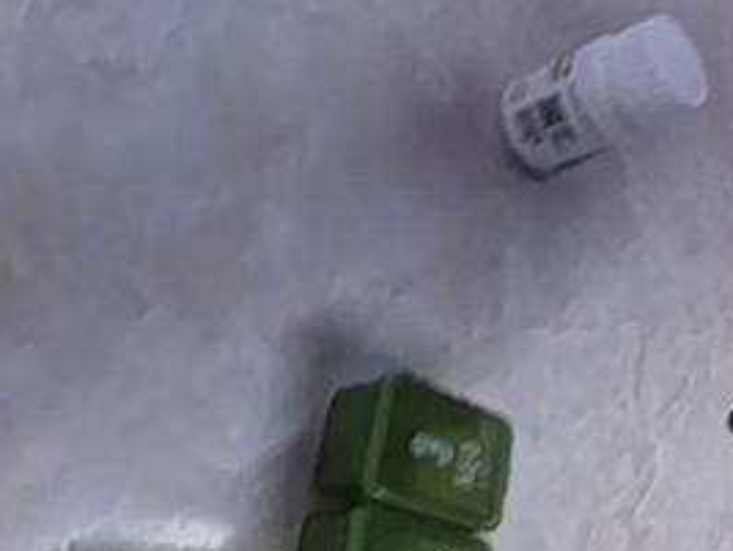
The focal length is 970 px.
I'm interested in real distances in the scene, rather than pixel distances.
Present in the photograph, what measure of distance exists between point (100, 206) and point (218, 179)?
0.032 metres

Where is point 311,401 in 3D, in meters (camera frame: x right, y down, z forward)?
(-0.013, 0.030, 0.227)

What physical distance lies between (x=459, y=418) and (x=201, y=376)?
0.058 m

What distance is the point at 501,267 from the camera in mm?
281

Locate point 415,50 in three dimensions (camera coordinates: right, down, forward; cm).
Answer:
(1.4, -6.6, 28.0)

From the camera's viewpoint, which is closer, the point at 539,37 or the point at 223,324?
the point at 223,324

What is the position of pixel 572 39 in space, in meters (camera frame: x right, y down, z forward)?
(0.073, -0.084, 0.335)

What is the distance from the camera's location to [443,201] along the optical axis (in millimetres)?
272

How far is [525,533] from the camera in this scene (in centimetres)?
26.1

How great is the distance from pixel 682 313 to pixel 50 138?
233mm

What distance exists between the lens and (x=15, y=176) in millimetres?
192

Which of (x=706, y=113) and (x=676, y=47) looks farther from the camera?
(x=706, y=113)

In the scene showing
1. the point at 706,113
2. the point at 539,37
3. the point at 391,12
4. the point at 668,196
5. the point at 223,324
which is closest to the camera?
the point at 223,324

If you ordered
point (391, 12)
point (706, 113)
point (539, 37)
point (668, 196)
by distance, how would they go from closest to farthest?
point (391, 12) < point (539, 37) < point (668, 196) < point (706, 113)

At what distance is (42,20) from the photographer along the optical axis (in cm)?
20.3

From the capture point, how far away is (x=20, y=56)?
0.649 feet

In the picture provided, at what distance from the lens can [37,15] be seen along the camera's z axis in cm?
20.3

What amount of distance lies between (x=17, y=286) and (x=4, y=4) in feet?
0.207

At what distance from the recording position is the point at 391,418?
206 millimetres

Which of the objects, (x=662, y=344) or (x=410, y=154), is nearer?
(x=410, y=154)

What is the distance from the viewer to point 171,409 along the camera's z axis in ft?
0.667

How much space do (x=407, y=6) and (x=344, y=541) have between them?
16.1 cm

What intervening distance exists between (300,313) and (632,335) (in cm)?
13.4
